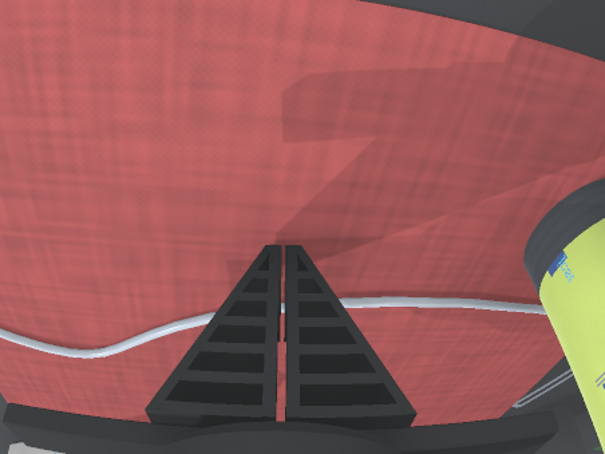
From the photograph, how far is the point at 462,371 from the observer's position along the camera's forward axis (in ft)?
0.701

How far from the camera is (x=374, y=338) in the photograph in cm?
18.2

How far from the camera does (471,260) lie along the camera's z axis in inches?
6.10

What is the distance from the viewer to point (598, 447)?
1.376ft

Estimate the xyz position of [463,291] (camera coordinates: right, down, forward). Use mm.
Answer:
(59, 24, 167)

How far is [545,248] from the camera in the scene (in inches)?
5.56

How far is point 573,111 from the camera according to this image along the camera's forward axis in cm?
11.6

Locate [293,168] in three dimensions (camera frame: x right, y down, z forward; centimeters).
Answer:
(-0.2, -1.5, 12.1)

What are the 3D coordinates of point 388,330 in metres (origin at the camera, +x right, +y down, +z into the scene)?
(0.033, 0.040, 0.179)

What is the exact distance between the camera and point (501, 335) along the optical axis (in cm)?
19.4

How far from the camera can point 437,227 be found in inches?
5.57

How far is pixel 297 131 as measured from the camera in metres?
0.113
